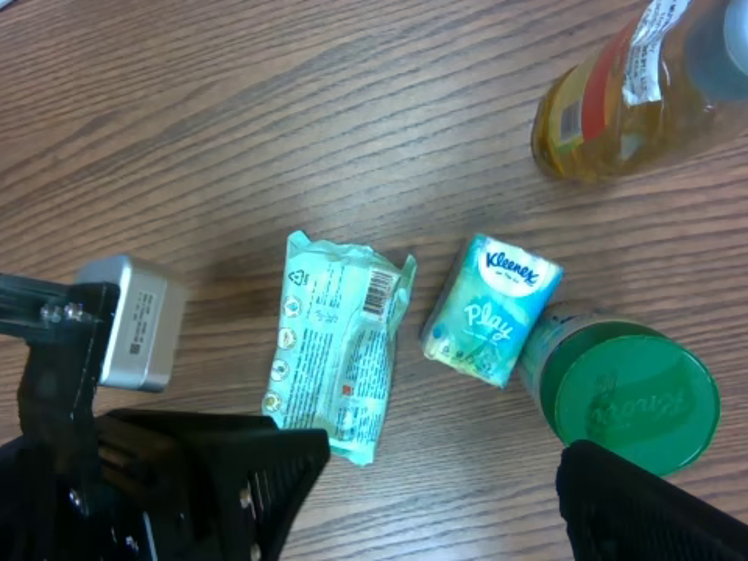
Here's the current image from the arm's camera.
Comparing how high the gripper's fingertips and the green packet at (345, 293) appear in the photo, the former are lower.
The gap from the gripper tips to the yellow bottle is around 15.5 centimetres.
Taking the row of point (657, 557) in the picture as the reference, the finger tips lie above it.
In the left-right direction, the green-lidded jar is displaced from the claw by 12.9 centimetres right.
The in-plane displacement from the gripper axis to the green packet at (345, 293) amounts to 1.4 centimetres right and 5.8 centimetres down.
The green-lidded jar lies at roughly 21.4 centimetres from the camera.
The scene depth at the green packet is 29.2 centimetres.
